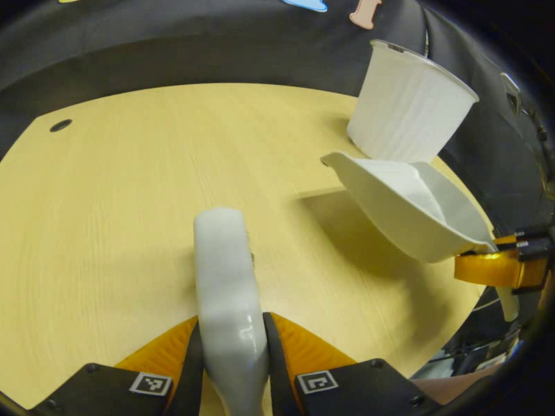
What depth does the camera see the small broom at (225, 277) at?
about 12.7 centimeters
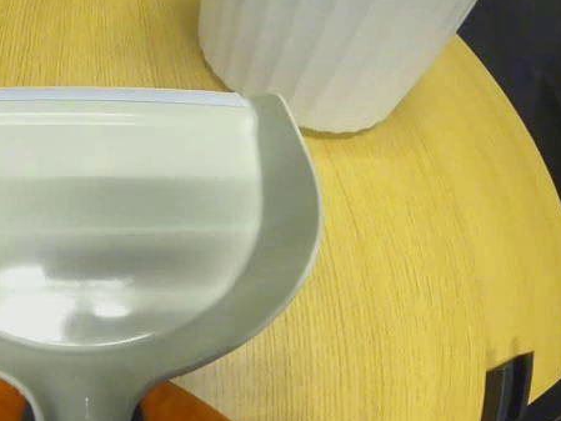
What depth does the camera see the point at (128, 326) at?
about 14.3 centimeters
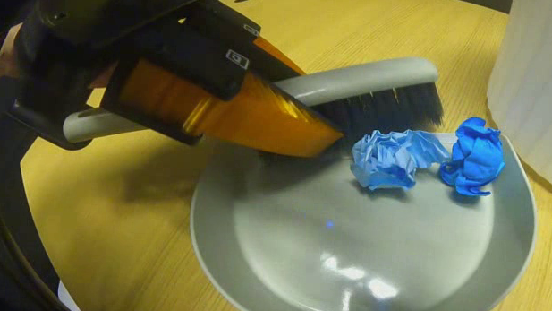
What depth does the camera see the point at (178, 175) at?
about 26.8 centimeters
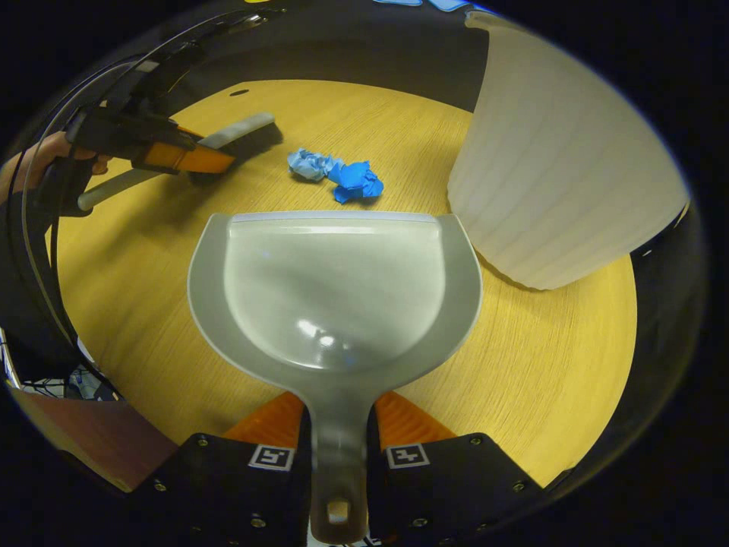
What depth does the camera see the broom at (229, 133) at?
about 20.3 centimeters
